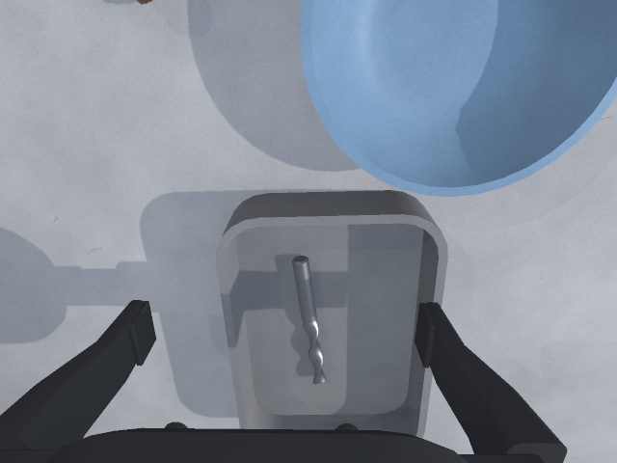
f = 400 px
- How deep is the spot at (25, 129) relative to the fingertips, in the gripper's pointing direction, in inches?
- About 1.0 inches
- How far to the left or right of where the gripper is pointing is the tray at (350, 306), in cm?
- 2.6 centimeters right
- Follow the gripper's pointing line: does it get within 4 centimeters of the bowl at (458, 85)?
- No
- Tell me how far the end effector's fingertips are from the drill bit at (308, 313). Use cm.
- About 1.9 centimeters
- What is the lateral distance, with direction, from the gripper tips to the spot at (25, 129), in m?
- 0.092 meters left
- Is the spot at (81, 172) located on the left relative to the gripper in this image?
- Yes
